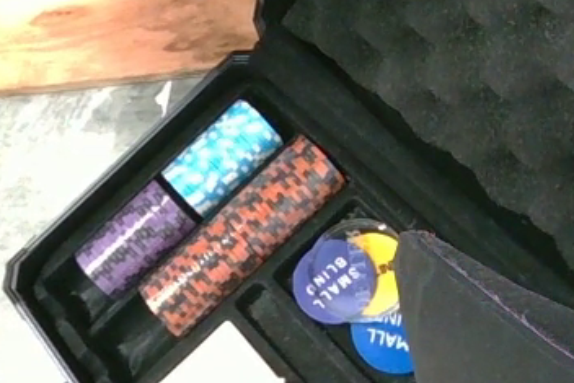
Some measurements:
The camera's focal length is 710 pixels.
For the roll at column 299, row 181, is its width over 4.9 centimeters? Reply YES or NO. NO
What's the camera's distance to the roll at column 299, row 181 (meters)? Roughly 0.406 meters.
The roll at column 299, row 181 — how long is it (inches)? I'd say 5.2 inches.
